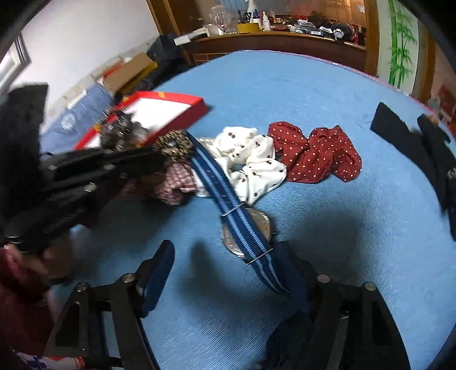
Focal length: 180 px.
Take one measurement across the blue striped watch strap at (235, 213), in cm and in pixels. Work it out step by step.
Physical size ≈ 2.1 cm
Endpoints: (223, 222), (245, 207)
Apparent size = √((245 − 223)² + (222 − 207)²) = 27 px
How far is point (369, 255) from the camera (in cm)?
10.4
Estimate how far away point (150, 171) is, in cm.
13.6
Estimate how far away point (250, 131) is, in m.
0.166
